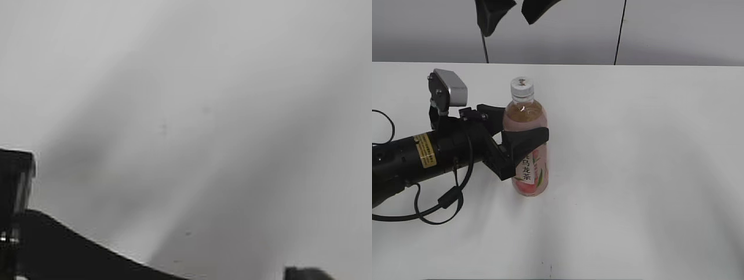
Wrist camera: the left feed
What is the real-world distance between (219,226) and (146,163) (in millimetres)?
59

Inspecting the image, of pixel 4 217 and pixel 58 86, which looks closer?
pixel 4 217

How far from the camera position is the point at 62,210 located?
40.9 centimetres

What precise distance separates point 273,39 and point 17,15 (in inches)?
6.41

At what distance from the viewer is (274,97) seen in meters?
0.422

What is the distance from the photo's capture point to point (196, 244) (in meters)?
0.405

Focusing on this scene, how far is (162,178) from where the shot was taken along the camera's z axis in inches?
16.24

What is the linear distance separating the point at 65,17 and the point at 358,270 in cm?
23.7

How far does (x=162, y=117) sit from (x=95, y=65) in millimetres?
54

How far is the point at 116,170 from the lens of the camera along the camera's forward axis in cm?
41.3

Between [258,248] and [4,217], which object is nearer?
[4,217]

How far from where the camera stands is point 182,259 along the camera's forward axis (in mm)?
403

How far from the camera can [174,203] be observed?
0.409 meters

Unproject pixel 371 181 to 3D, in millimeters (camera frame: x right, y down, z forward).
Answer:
(109, 25, 410)

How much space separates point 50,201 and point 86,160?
3.4 centimetres

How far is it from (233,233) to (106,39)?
0.145m

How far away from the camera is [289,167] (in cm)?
41.3

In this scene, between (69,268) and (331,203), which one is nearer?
(69,268)

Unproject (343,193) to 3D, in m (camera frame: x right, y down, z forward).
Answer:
(0.093, 0.032, 0.409)

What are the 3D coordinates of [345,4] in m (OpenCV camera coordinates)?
(0.097, -0.082, 0.432)

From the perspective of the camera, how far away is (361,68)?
42.4 centimetres
